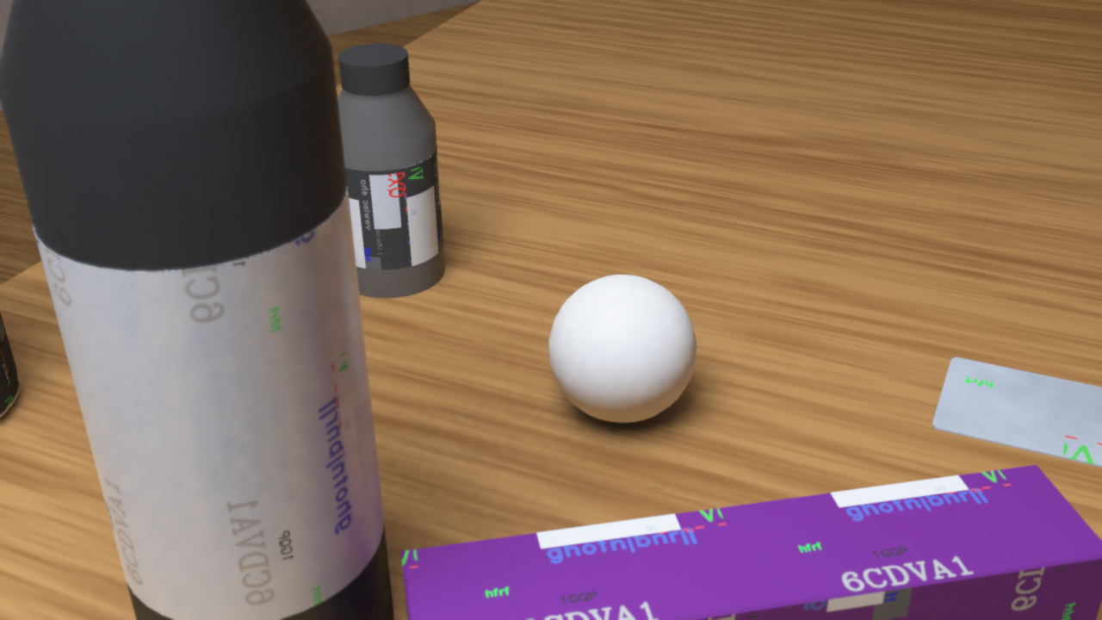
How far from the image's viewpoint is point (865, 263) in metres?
0.578

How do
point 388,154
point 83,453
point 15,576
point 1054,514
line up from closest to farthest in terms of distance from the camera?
1. point 1054,514
2. point 15,576
3. point 83,453
4. point 388,154

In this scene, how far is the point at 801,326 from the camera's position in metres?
0.529

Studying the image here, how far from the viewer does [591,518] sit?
0.422 metres

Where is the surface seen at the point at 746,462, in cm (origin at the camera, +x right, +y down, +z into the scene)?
(7.3, 5.7, 44.8)

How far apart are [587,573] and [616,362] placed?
107mm

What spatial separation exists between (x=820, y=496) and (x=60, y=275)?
229 millimetres

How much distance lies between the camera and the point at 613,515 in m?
0.424

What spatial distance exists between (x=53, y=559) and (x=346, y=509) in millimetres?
141

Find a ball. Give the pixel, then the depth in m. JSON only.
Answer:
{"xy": [622, 348], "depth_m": 0.435}

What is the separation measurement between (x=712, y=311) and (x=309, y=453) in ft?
0.889

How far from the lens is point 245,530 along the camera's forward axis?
310 mm

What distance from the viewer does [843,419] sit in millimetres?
470

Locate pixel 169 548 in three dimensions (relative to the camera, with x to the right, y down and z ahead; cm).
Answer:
(-9.9, 6.2, 31.4)

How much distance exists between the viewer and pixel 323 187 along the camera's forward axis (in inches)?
11.25

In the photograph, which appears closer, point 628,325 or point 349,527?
point 349,527

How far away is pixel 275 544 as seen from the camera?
0.315 m

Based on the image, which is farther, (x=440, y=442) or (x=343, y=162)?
(x=440, y=442)
